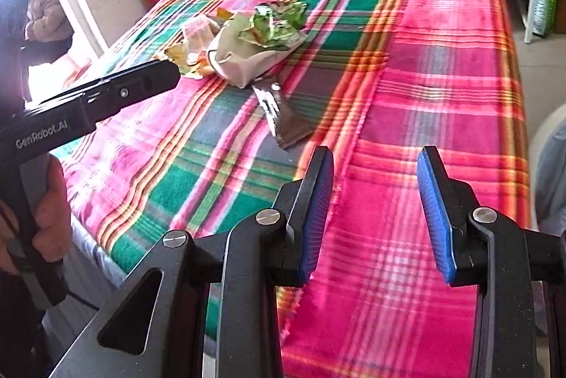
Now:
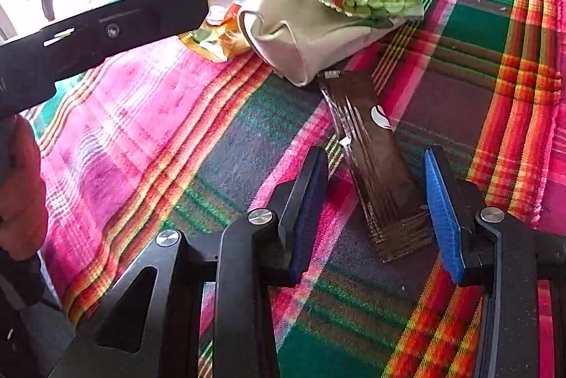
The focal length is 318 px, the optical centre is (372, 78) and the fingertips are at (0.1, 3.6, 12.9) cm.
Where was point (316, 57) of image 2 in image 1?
[249, 68]
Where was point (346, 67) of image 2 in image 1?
[266, 74]
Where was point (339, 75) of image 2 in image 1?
[262, 78]
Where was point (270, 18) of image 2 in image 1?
[223, 52]
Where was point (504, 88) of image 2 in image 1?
[351, 68]
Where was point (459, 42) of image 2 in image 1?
[329, 50]
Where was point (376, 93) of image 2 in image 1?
[281, 83]
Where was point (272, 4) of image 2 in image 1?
[224, 45]
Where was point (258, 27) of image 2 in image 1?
[218, 57]
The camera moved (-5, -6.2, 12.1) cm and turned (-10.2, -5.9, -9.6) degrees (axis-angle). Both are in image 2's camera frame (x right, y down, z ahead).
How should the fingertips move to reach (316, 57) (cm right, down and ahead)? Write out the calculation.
Match in image 1: (249, 68)
Lens distortion: small
Corrected for the turn = (249, 68) rotated by (10.2, 5.9, 9.6) degrees = (291, -6)
Shift in y = -6 - 57 = -63 px
Pixels from centre = -6 - 78 = -84 px
Depth = (focal length * move down - pixels from centre * move ahead) / shift = (318 * (-6.2) - (-84) * 12.1) / (-63) = (-1971.6 - (-1016.4)) / (-63) = -955.2 / (-63) = 15.2 cm
Right of the camera = (x - centre x) * depth / focal length = (316 - 372) * 15.2 / 318 = -2.7 cm
Down from the camera = (y - centre y) * depth / focal length = (57 - 78) * 15.2 / 318 = -1.0 cm
From the fingertips = (right, down, depth) - fingertips = (-2.7, -1.0, 15.2) - (0.1, 3.6, 12.9) = (-2.8, -4.6, 2.3) cm
Between the fingers? no
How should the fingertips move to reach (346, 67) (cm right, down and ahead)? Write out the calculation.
Match in image 1: (266, 74)
Lens distortion: small
Corrected for the turn = (266, 74) rotated by (10.2, 5.9, 9.6) degrees = (306, 3)
Shift in y = 3 - 67 = -64 px
Pixels from centre = 3 - 78 = -75 px
Depth = (focal length * move down - pixels from centre * move ahead) / shift = (318 * (-6.2) - (-75) * 12.1) / (-64) = (-1971.6 - (-907.5)) / (-64) = -1064.1 / (-64) = 16.6 cm
Right of the camera = (x - centre x) * depth / focal length = (346 - 372) * 16.6 / 318 = -1.4 cm
Down from the camera = (y - centre y) * depth / focal length = (67 - 78) * 16.6 / 318 = -0.6 cm
From the fingertips = (right, down, depth) - fingertips = (-1.4, -0.6, 16.6) - (0.1, 3.6, 12.9) = (-1.5, -4.2, 3.7) cm
Between the fingers? no
